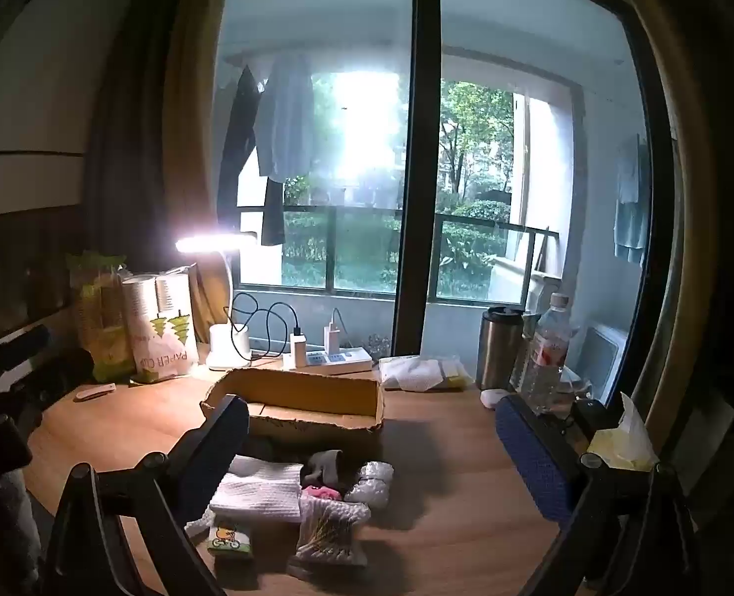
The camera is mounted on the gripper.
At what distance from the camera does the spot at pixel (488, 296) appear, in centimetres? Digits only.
211.9

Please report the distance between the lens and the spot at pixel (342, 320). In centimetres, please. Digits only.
82.1

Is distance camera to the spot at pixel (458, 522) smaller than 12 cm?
no

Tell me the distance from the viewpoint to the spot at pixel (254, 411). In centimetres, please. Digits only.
46.5

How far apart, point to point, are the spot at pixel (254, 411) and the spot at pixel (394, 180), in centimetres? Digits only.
60.6

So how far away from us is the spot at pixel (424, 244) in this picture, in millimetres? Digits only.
701

